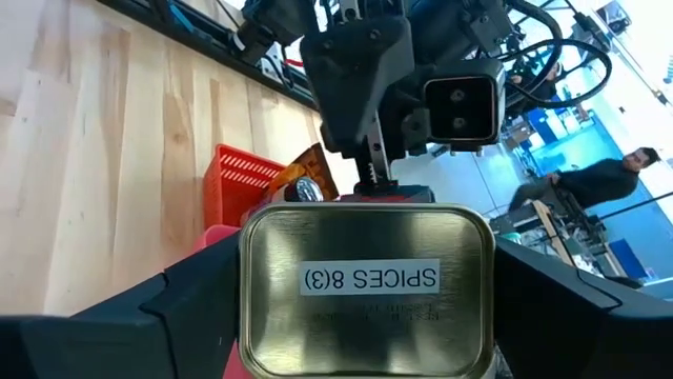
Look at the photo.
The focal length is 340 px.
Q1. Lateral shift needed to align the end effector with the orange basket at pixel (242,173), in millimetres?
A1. Left: 136 mm

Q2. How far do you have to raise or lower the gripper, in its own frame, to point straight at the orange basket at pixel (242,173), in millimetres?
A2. Down: 88 mm

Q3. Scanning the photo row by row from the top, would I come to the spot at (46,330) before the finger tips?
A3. No

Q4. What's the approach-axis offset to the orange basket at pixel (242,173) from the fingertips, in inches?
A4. 13.4 in

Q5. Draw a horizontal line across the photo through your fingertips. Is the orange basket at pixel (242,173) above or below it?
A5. Above

